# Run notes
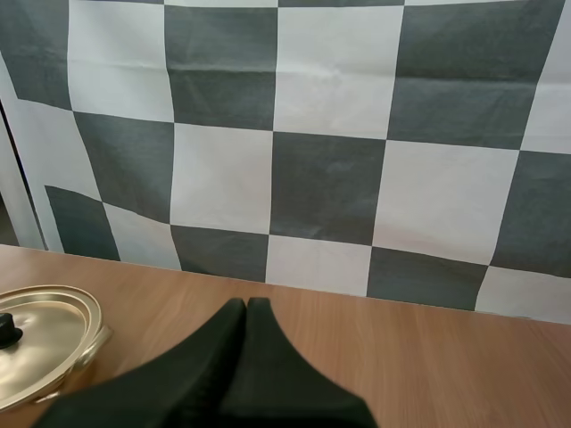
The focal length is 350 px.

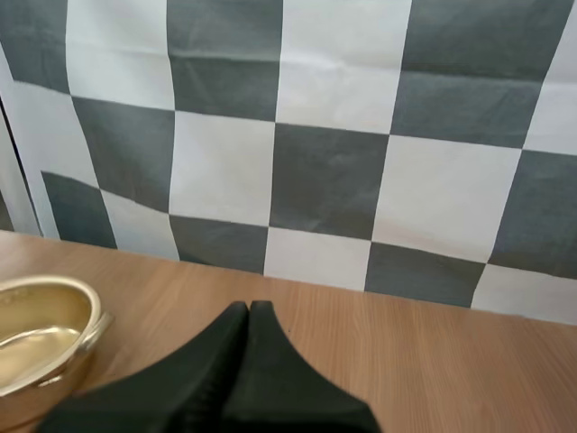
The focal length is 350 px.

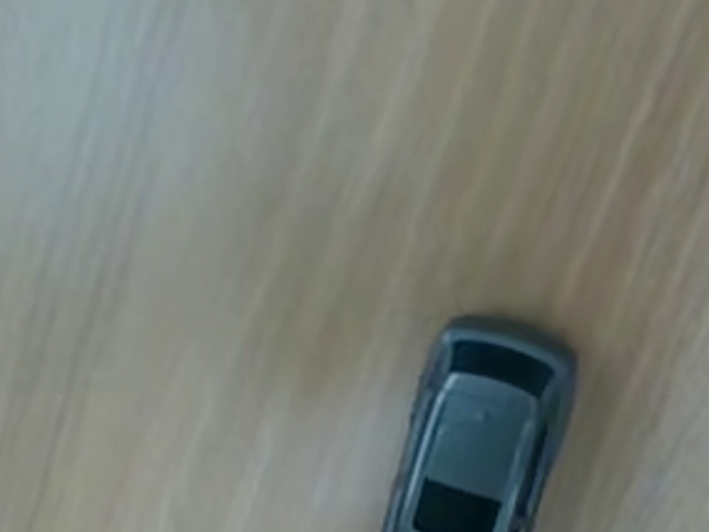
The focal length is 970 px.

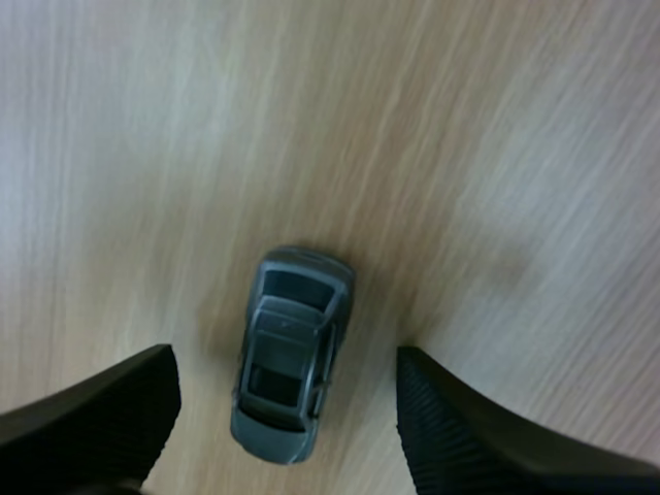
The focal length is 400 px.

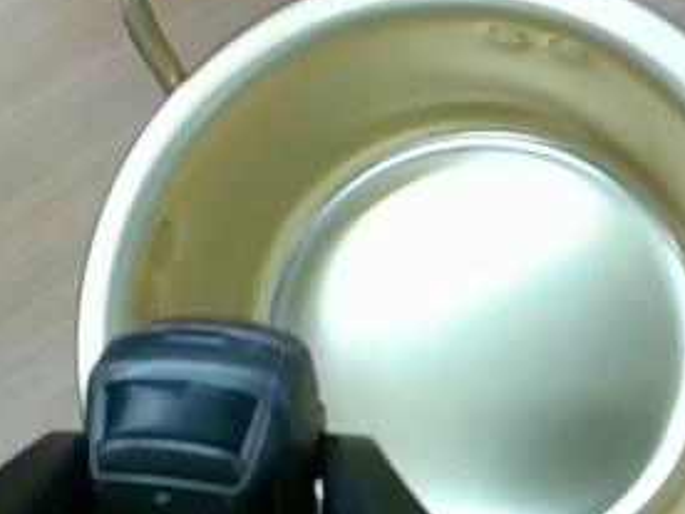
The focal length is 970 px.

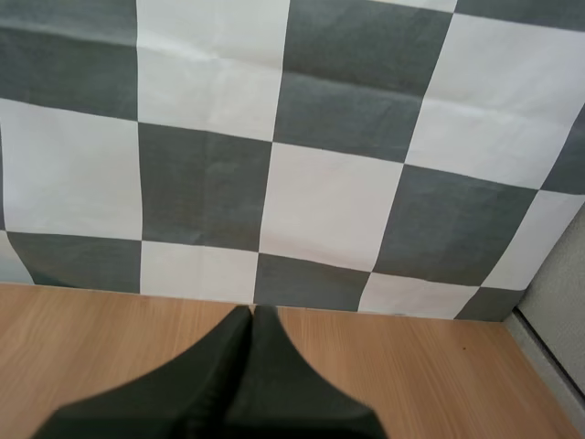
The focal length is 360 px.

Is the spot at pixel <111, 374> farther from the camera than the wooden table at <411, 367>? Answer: No
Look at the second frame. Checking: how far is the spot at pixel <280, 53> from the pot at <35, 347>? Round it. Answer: 46cm
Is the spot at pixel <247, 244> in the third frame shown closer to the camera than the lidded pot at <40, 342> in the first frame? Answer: Yes
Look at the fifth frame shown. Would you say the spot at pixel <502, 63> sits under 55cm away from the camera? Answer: Yes
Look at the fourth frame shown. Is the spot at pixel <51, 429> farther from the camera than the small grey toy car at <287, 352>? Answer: No
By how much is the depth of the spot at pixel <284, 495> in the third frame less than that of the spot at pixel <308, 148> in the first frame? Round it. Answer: 30cm
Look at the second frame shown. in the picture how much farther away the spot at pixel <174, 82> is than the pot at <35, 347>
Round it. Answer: 10cm
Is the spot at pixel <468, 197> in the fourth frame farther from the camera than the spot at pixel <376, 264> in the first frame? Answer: No
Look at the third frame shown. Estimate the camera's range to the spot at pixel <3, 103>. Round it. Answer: 19cm
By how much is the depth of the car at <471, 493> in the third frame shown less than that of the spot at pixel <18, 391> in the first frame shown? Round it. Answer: 13cm
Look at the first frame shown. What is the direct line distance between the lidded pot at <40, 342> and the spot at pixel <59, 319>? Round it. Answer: 4cm
